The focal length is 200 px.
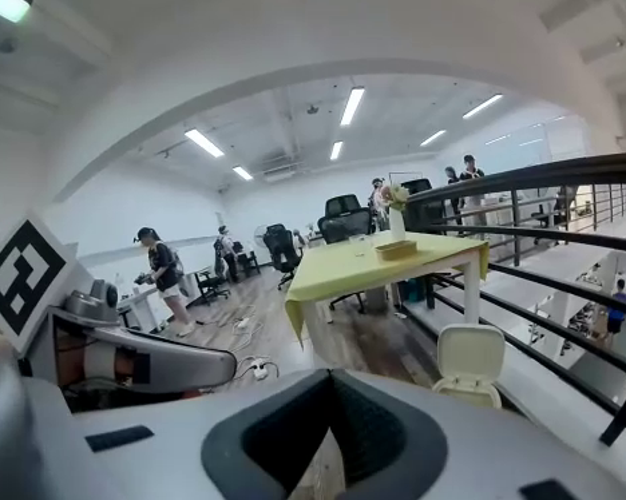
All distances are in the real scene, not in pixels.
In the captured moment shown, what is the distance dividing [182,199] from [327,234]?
4.516 m

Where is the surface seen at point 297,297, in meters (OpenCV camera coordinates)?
(-0.053, 0.159, 0.664)

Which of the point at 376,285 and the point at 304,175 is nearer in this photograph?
the point at 376,285

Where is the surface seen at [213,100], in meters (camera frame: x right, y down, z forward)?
(-0.813, -1.218, 1.392)

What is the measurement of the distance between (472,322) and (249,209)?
233.08 inches

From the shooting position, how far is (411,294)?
1659 millimetres

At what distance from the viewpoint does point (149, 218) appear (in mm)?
3415

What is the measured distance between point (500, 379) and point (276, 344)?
171.3 cm

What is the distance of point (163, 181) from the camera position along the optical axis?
157.58 inches

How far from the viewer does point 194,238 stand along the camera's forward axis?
4813 mm

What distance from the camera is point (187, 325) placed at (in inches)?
102.93

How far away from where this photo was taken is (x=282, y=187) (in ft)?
18.790

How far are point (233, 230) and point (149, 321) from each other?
3.493 metres

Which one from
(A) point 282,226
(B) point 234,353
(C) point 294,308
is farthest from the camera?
(A) point 282,226

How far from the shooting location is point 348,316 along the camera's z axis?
1.933 meters

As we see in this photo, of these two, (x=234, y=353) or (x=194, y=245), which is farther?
(x=194, y=245)

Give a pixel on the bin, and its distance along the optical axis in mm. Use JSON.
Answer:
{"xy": [470, 362], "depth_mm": 425}

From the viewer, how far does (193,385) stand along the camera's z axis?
102 millimetres
